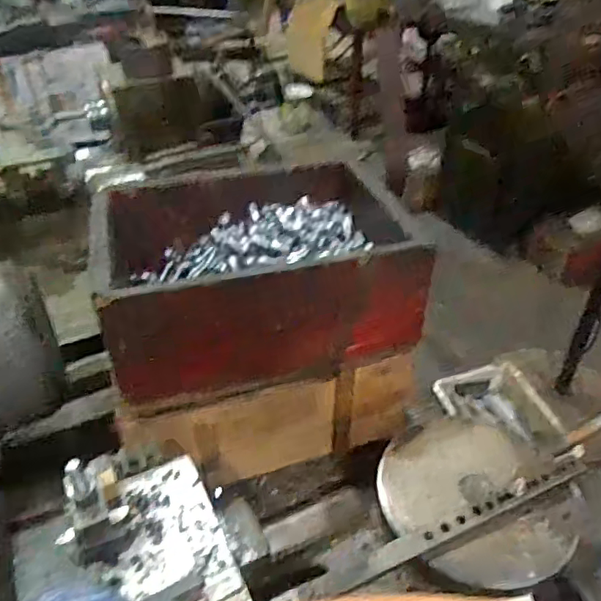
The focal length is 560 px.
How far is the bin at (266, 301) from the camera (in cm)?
69.4
